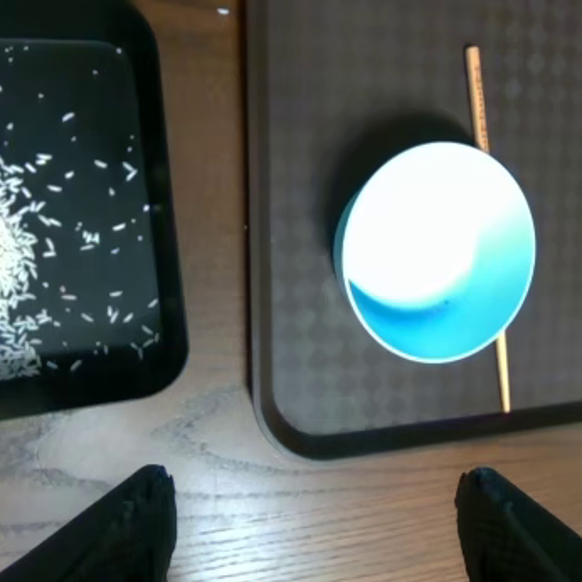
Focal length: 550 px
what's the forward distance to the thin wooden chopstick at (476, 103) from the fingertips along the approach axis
11.7 in ahead.
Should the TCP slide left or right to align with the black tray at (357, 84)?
Looks like right.
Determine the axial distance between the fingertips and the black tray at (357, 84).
10.8 in.
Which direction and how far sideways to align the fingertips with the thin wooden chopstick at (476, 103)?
Estimate: 4.0 in to the right.
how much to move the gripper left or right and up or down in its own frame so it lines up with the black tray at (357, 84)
Move 1.0 in to the right and 1.8 in up.
